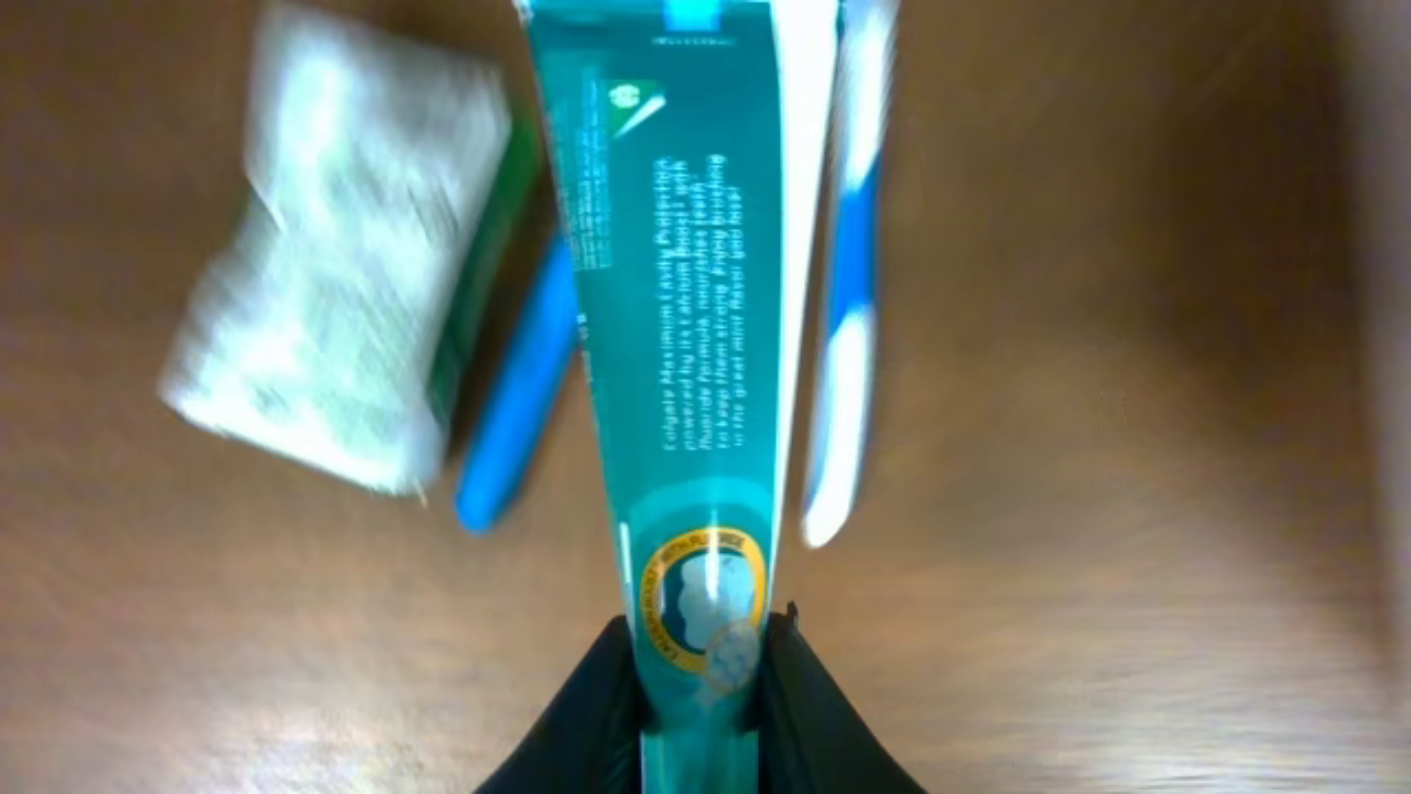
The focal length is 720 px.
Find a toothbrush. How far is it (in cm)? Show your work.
Position in the image: (545, 334)
Opposite edges: (501, 378), (555, 398)
Apparent size = sqrt((555 - 501)**2 + (398 - 378)**2) = 58 px
True size ~ 1.3 cm
Depth = focal length * true size / apparent size = 720 * 1.3 / 58 = 16.1 cm
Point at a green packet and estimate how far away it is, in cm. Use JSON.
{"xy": [708, 239], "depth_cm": 6.2}
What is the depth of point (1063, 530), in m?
0.167
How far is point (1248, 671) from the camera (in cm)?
16.4
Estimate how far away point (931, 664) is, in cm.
17.0
